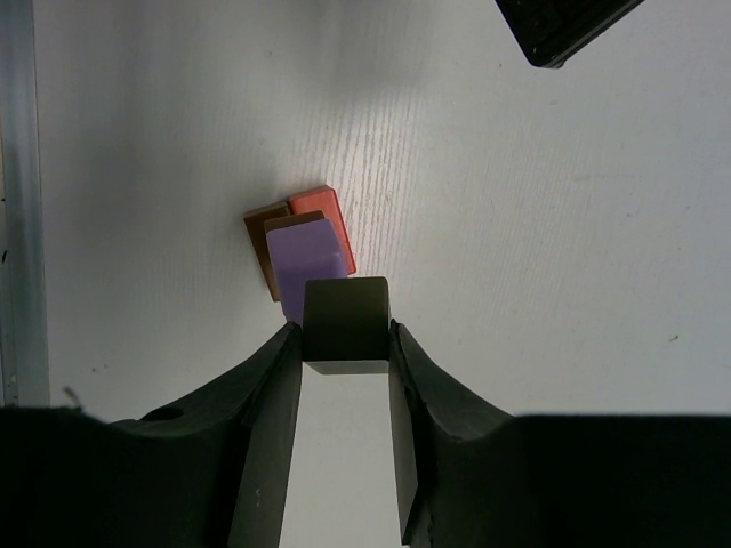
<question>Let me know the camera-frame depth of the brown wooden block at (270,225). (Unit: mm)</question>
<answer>220</answer>
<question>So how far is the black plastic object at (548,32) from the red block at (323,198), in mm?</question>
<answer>176</answer>
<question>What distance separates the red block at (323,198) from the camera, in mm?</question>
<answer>288</answer>
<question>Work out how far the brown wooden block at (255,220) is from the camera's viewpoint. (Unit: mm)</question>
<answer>284</answer>
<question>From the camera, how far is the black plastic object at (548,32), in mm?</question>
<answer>135</answer>
